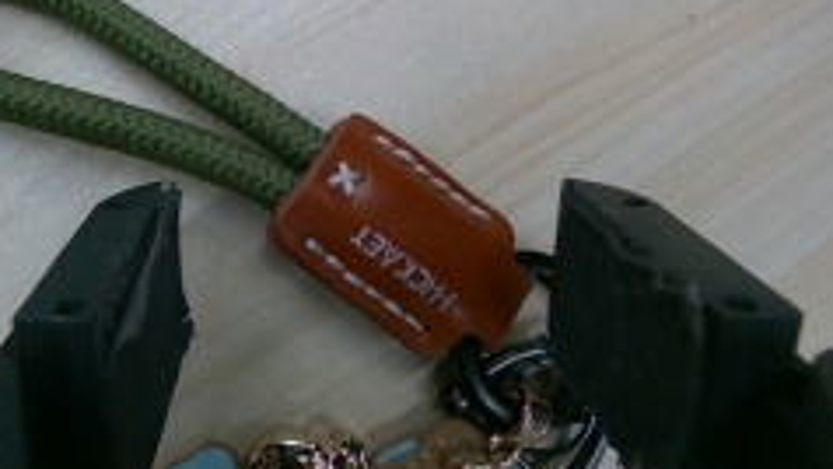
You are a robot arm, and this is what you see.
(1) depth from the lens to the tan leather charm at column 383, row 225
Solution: Around 10.8 cm.
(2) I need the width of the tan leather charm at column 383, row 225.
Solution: Around 2.3 cm.
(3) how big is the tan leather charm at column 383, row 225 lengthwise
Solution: Around 3.8 cm.
